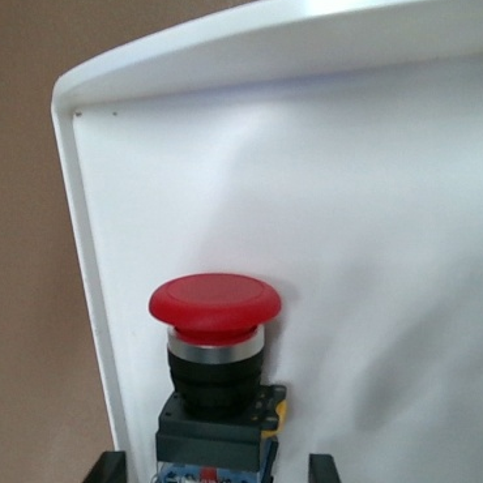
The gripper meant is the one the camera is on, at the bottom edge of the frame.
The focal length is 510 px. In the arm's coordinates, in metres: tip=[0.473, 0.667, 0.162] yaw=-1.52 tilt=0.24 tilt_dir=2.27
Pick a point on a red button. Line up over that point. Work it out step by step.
Red button: at (214, 380)
Where the gripper would land: (234, 448)
Gap right in the image ≈ -0.007 m
Gap up in the image ≈ 0.024 m
Image right, in the arm's axes = (cos(yaw), sin(yaw)) = (cos(-1.52), sin(-1.52)) = (0.051, -0.999)
Image up, in the arm's axes = (-sin(yaw), cos(yaw)) = (0.999, 0.051)
Move = gap right × image right + gap up × image up = -0.007 × (0.051, -0.999) + 0.024 × (0.999, 0.051) = (0.024, 0.008) m
Goal = tip + move = (0.473, 0.667) + (0.024, 0.008) = (0.497, 0.675) m
Distance to move = √(0.024² + 0.008²) = 0.025 m
Lined up already (within 0.02 m)? 0.025 ≥ 0.02, so no
